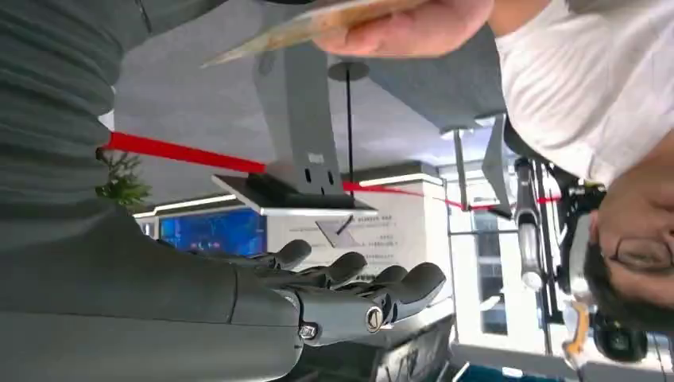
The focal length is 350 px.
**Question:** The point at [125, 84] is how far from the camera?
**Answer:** 92.2 inches

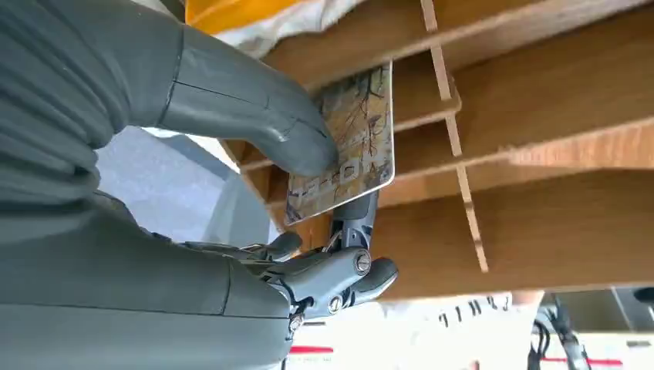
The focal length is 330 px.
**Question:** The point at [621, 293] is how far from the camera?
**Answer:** 78.3 inches

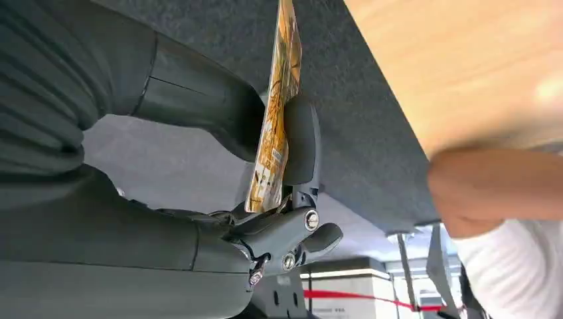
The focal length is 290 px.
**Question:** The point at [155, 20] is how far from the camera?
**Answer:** 42.1 inches

